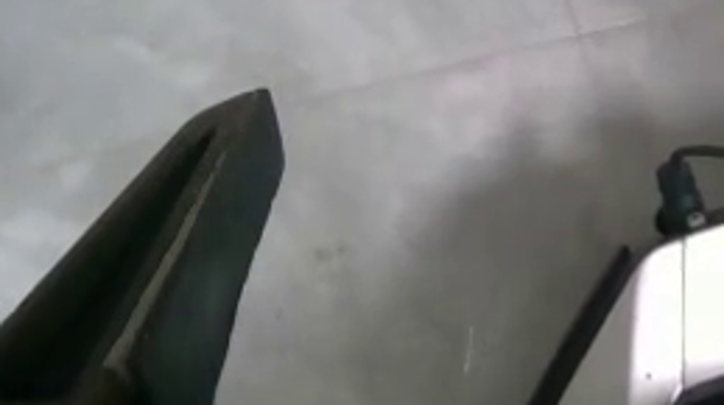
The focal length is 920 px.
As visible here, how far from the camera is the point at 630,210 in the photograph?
0.772 meters

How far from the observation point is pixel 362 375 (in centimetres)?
77.7

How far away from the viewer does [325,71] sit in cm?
80.0

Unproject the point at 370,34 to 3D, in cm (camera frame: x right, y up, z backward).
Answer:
(0.9, 14.4, -80.0)

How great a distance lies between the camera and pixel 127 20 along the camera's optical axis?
0.814 metres

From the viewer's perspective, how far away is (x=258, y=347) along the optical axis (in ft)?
2.570

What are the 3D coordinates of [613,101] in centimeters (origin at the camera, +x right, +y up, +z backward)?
(22.0, 8.8, -78.1)

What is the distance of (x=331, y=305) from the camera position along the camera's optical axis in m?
0.783

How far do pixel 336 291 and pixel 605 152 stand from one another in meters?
0.257

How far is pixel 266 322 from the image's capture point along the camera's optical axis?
30.89 inches

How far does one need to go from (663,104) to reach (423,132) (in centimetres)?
21.4

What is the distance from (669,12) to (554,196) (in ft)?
0.653

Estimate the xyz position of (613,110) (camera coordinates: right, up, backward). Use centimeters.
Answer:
(22.0, 8.1, -78.1)

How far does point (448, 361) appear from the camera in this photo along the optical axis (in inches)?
30.40

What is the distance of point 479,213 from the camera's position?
781 millimetres

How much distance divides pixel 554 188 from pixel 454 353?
0.536ft

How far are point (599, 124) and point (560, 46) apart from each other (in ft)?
0.254
